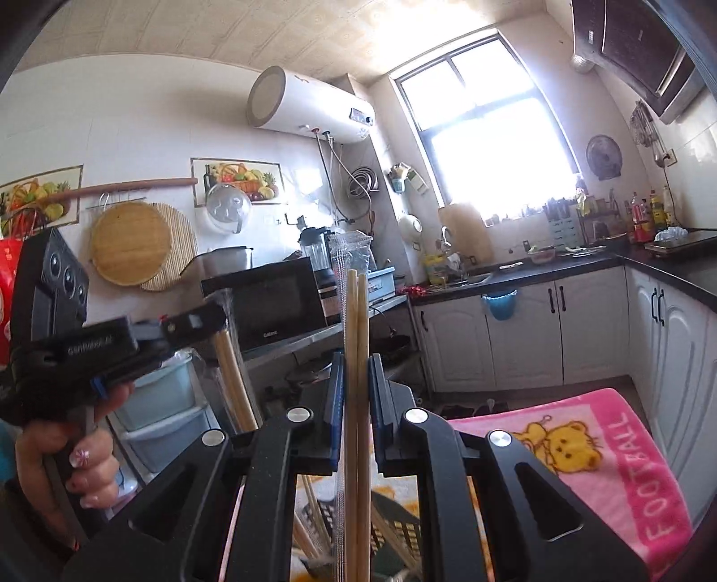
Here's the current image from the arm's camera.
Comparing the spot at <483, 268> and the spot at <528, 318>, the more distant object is the spot at <483, 268>.
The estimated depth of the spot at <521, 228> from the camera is 5.3 ft.
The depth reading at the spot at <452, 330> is 5.0 ft.
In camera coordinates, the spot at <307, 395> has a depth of 0.3 ft.
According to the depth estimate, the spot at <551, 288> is 3.6 ft from the camera.
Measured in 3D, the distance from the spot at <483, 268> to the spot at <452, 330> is 1.9 ft.
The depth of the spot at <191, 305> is 2.9 ft.
